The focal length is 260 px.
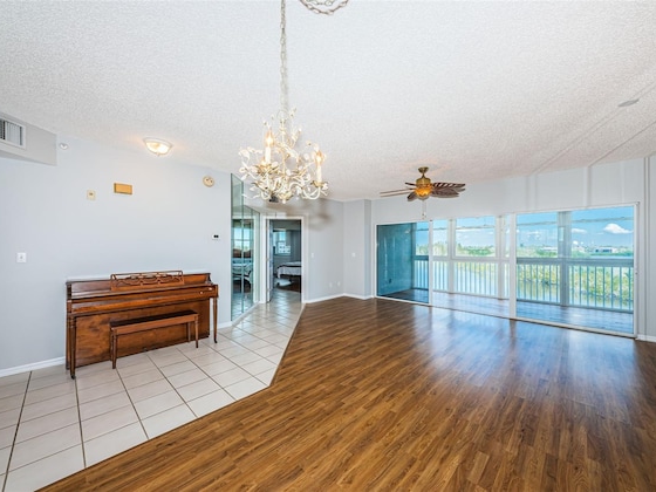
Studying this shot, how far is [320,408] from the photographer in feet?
7.48

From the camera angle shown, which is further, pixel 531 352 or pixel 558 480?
pixel 531 352

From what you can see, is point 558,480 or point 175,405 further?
point 175,405

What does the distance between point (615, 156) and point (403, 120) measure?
135 inches

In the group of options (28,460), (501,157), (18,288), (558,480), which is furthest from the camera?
(501,157)

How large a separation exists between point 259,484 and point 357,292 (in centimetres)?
569

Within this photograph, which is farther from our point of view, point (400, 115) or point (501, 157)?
point (501, 157)

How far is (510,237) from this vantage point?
4.79 m

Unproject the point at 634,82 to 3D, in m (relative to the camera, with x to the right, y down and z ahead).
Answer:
(2.39, -1.27, 1.90)

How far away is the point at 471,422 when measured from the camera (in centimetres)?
203

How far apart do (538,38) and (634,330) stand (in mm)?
4662

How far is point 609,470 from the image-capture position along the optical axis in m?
1.52

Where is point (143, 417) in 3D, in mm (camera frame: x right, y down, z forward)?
(-1470, 1380, 2225)

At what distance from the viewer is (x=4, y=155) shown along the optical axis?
2.92 metres

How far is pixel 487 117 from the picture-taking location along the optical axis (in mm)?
2532

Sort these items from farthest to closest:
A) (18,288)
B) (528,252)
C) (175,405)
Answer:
(528,252)
(18,288)
(175,405)

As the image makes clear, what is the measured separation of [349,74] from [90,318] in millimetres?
3756

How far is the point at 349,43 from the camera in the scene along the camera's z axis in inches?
65.4

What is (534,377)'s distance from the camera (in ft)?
8.72

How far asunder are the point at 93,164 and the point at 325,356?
12.3 ft

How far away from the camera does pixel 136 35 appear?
1.68m

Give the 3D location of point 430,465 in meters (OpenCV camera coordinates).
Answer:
(0.66, 1.40, 1.64)

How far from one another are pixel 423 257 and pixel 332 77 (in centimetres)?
586
